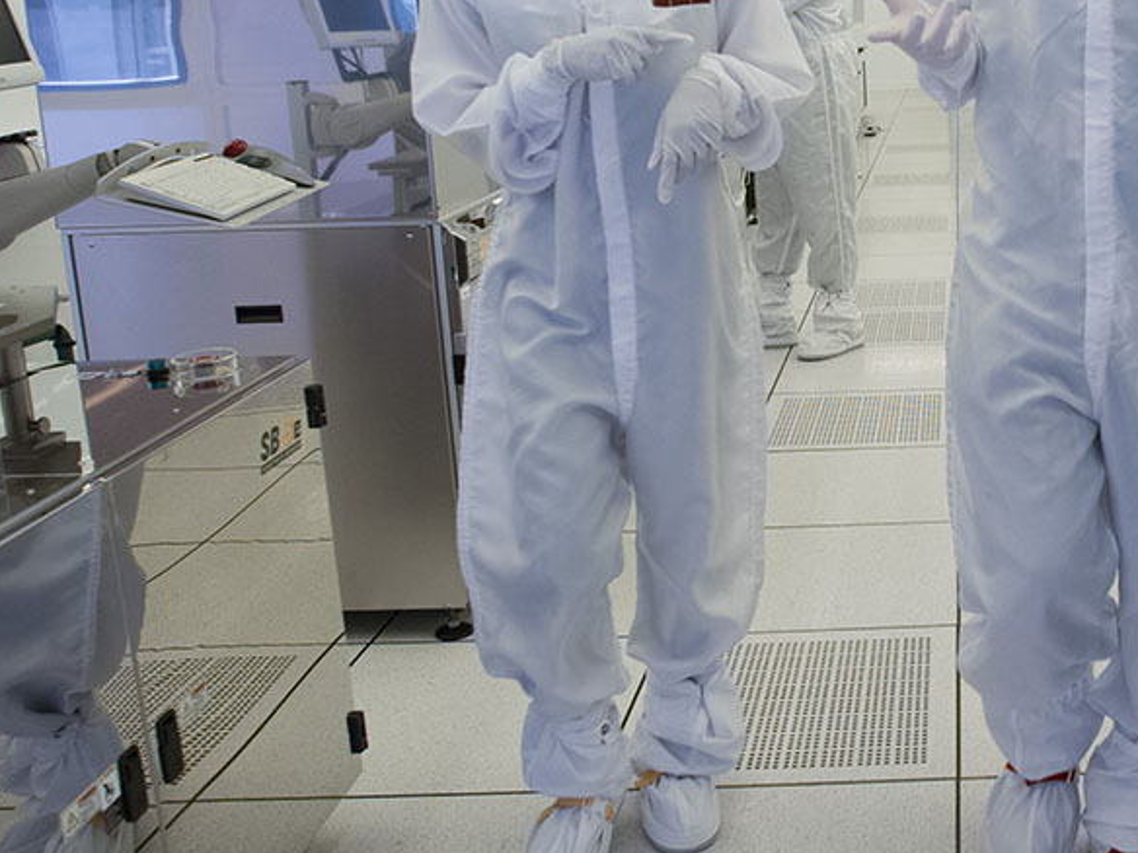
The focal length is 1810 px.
Find the real distance, not the image one, between the person in white cleanroom suit at (1115, 232) and the white glove at (608, 51). Give it in feet. About 2.6 ft.
